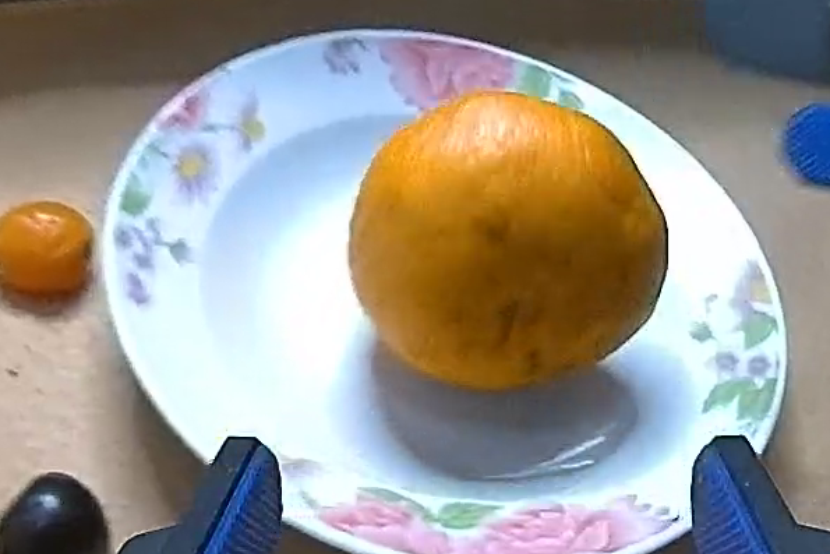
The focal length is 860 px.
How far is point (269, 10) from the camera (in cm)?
28.7
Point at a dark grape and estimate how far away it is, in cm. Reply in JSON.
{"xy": [49, 522], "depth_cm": 14.5}
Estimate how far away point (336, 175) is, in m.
0.248
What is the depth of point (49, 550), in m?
0.144
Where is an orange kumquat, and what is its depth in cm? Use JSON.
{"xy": [42, 250], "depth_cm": 19.4}
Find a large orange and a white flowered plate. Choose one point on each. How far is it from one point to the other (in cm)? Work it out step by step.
Large orange: pixel (507, 236), depth: about 17.4 cm
White flowered plate: pixel (228, 282), depth: about 20.8 cm
Offset across the image: about 7.0 cm
Depth offset = 20.8 - 17.4 = 3.4 cm
Total distance = sqrt(offset across the image^2 + depth offset^2) = sqrt(7.0^2 + 3.4^2) = 7.8 cm
